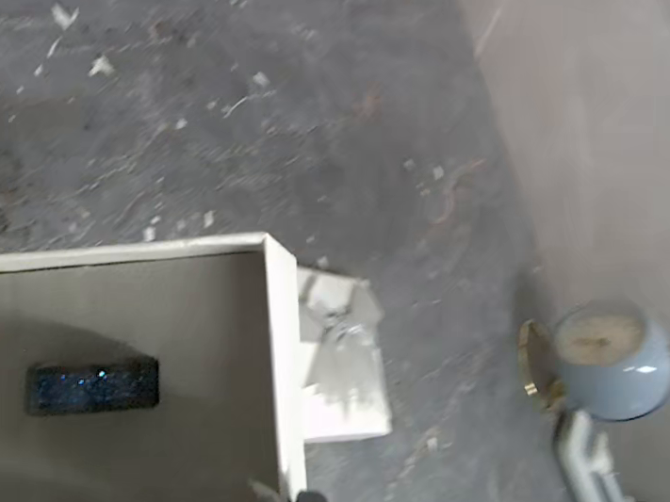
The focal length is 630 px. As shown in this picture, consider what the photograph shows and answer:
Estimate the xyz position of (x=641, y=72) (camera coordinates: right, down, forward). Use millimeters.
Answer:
(320, -180, 678)

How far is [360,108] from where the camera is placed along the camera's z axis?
0.449m

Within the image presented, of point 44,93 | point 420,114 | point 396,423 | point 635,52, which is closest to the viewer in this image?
point 44,93

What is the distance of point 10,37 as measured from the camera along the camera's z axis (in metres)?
0.234

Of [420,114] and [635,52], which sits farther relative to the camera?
[635,52]

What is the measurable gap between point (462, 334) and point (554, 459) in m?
0.147

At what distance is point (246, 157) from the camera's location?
0.332 m

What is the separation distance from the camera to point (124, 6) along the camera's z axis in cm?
28.8

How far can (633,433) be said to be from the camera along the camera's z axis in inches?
27.36

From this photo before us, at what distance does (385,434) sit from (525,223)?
0.361m

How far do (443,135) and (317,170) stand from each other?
0.700ft

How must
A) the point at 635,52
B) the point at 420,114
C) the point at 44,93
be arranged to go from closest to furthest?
the point at 44,93 < the point at 420,114 < the point at 635,52

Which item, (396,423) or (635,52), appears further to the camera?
(635,52)

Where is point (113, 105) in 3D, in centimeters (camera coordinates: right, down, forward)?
(-9.8, -6.1, 26.7)

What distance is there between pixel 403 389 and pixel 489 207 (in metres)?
0.255

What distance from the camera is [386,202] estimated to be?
440 millimetres

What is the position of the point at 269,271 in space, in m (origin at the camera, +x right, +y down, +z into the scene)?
(-0.012, 0.003, 0.109)

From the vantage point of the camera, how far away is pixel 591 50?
701 mm

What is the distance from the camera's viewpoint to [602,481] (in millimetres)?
570

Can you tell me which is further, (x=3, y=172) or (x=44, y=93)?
(x=44, y=93)

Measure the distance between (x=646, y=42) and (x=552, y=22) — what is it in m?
0.100

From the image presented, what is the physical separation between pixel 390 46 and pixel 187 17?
0.783 feet

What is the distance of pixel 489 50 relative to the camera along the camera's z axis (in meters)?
0.760
